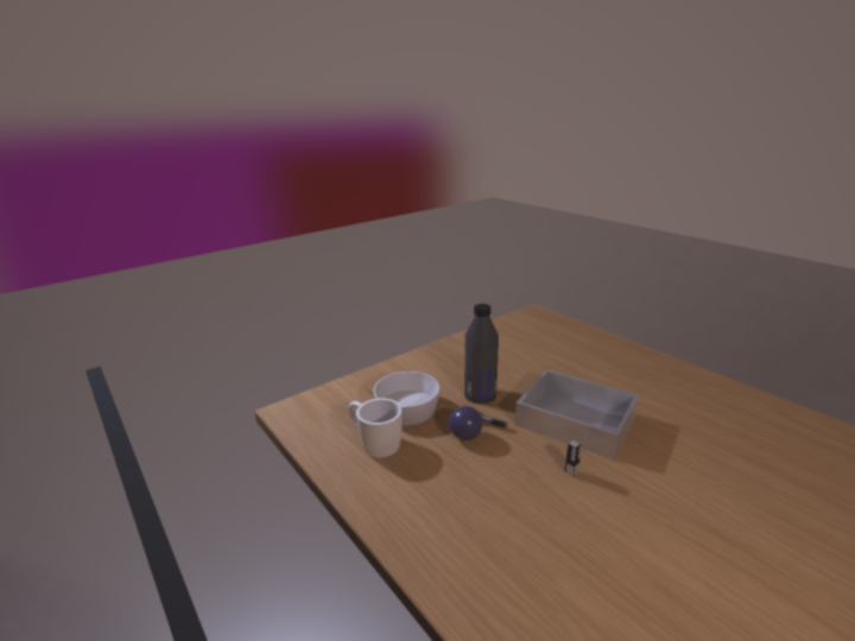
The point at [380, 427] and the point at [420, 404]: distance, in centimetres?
around 11 cm
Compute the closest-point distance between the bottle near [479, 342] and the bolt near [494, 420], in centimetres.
around 4 cm
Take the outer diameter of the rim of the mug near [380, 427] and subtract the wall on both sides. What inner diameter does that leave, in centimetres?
around 6 cm
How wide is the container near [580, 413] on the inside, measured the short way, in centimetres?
around 12 cm
